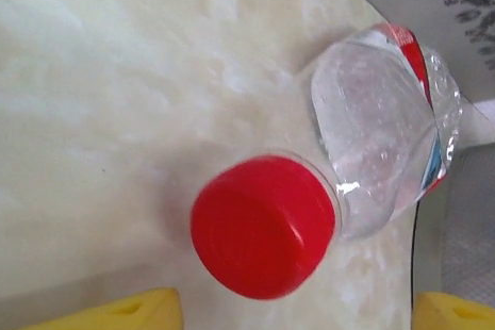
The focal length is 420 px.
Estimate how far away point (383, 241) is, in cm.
22.0
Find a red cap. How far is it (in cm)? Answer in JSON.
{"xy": [262, 218], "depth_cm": 8.9}
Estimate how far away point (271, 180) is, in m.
0.090
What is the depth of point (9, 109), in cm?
8.4
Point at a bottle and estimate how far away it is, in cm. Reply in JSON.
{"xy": [366, 121], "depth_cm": 13.8}
